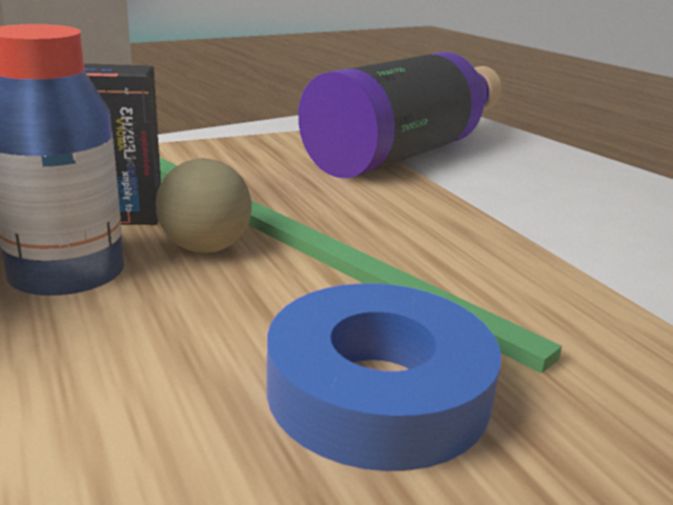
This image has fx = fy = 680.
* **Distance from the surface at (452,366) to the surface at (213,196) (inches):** 4.9
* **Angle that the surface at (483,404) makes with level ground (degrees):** 90
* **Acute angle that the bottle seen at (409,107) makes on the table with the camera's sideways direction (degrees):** 48
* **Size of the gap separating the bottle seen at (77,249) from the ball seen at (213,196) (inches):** 0.6
